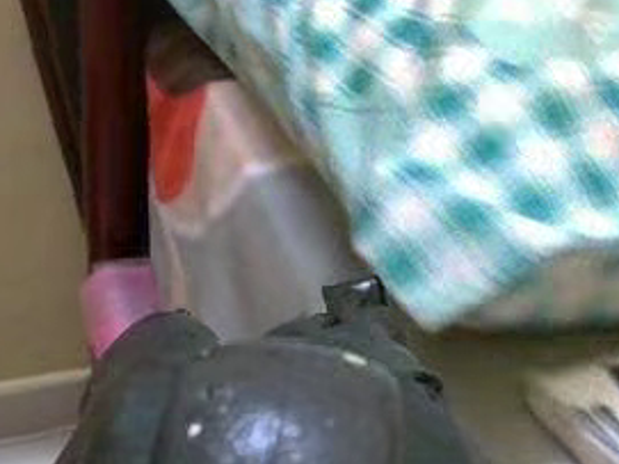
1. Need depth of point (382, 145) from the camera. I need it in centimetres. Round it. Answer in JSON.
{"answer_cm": 36}
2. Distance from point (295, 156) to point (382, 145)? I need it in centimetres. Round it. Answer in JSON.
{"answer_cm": 13}
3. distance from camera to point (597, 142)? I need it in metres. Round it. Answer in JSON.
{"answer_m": 0.35}
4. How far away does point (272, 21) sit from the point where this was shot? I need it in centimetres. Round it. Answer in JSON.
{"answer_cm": 45}
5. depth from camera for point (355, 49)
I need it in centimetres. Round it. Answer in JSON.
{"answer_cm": 40}
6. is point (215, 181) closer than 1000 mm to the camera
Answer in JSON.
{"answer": true}
